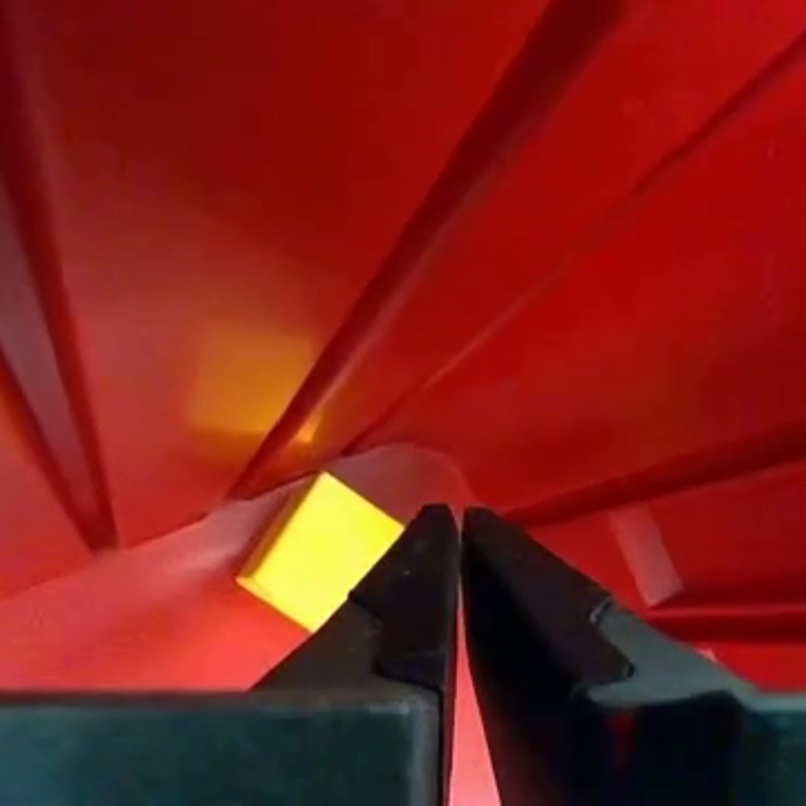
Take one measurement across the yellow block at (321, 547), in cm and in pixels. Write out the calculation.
Real size ≈ 3.1 cm
Endpoints: (278, 609), (359, 496)
Size in the image = √((359 − 278)² + (609 − 496)²) = 139 px
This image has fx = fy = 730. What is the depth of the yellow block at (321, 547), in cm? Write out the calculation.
Distance from the camera = focal length × real size ÷ size in the image = 730 × 3.1 ÷ 139 = 16.3 cm
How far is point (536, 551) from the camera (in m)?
0.087
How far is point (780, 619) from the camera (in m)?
0.140
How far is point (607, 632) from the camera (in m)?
0.067
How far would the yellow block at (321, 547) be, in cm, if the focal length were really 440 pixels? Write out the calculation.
Distance from the camera = focal length × real size ÷ size in the image = 440 × 3.1 ÷ 139 = 9.8 cm
